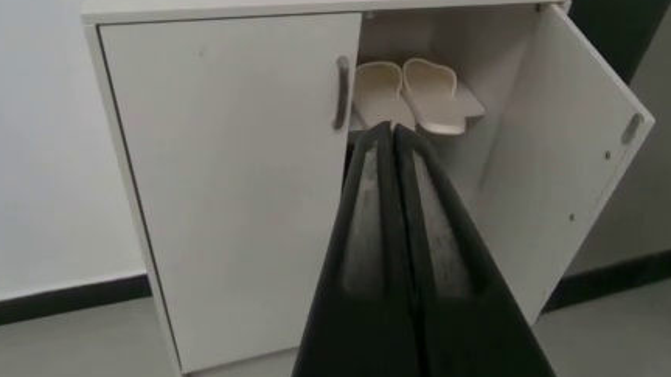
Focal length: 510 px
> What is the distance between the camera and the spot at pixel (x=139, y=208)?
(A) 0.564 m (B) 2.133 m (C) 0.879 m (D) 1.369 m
A
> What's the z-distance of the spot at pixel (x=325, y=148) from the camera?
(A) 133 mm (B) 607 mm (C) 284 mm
B
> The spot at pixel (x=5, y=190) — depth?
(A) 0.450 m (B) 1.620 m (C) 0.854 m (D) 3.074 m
C
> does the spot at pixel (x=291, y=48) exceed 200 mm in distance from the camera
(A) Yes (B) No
A
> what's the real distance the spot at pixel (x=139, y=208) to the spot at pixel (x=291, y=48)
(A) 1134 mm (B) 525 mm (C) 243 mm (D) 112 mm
C
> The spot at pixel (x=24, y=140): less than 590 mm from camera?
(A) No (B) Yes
A
